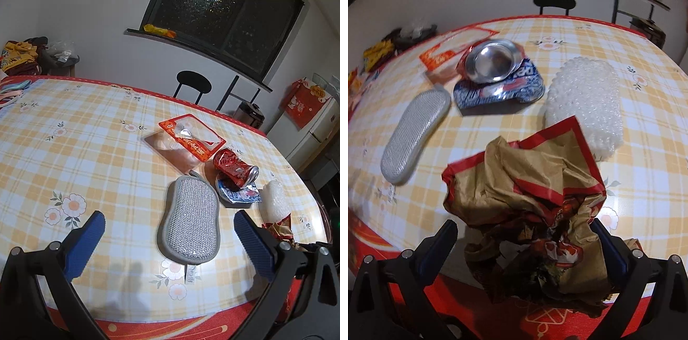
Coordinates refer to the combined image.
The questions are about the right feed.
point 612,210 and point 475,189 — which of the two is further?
point 612,210

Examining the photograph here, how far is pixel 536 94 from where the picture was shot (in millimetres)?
175

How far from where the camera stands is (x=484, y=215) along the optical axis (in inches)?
4.00

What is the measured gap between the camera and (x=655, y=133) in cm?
14.9

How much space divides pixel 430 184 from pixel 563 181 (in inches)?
6.11

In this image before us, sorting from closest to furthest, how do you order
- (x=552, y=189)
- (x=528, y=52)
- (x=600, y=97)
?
(x=552, y=189)
(x=600, y=97)
(x=528, y=52)

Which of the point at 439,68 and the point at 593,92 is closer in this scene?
the point at 593,92

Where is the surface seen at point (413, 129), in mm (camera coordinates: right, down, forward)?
(-148, -58, 188)

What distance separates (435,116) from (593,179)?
0.673 feet

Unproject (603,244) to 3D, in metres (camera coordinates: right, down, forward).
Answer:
(0.051, 0.044, 0.079)

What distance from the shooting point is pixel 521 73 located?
0.178 meters

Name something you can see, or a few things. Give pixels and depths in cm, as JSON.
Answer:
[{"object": "crushed red can", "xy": [493, 61], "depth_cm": 15.3}, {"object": "red packet", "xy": [438, 56], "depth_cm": 21.0}, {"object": "blue wrapper", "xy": [495, 91], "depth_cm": 17.6}]

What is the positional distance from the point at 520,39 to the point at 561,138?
11.89 inches

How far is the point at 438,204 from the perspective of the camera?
6.51 inches

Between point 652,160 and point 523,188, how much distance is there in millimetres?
162

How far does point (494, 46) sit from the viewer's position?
0.140m

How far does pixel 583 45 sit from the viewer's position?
22.8cm

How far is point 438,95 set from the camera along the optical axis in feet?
0.676
